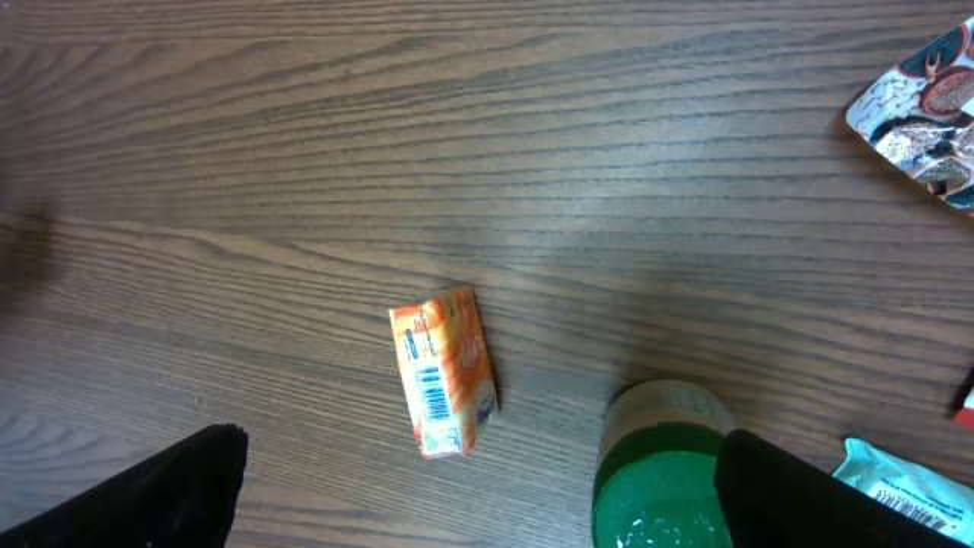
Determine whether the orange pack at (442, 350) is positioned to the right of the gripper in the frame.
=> no
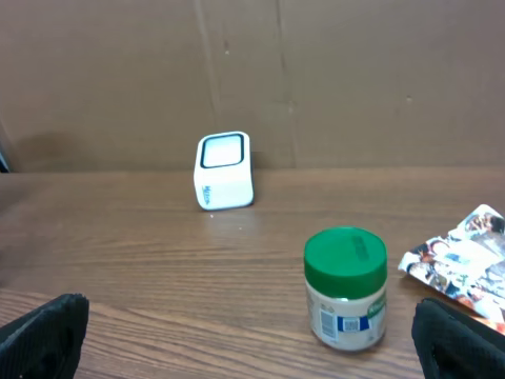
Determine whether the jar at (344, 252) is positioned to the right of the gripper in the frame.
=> yes
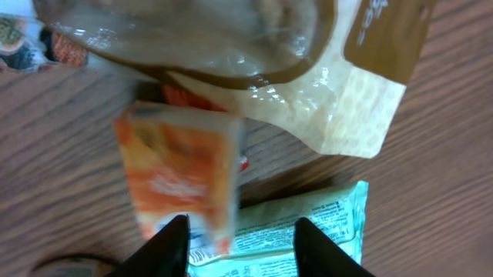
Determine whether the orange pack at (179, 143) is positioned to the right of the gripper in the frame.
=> no
